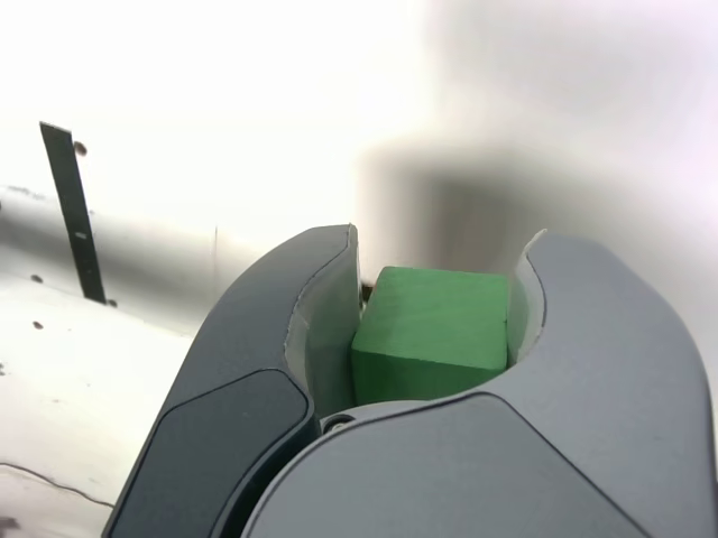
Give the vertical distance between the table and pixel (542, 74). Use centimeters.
~0.0cm

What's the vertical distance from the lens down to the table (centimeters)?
~21.1cm

